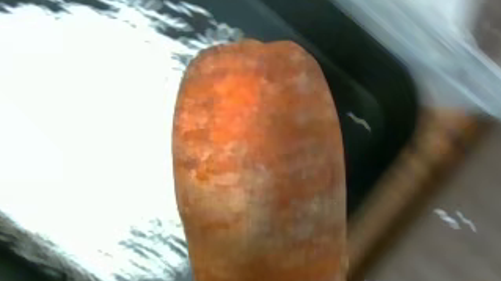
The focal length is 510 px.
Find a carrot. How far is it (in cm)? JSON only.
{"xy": [258, 151], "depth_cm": 7.1}
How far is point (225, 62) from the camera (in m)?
0.077
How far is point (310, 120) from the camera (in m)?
0.076
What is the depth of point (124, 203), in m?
0.248
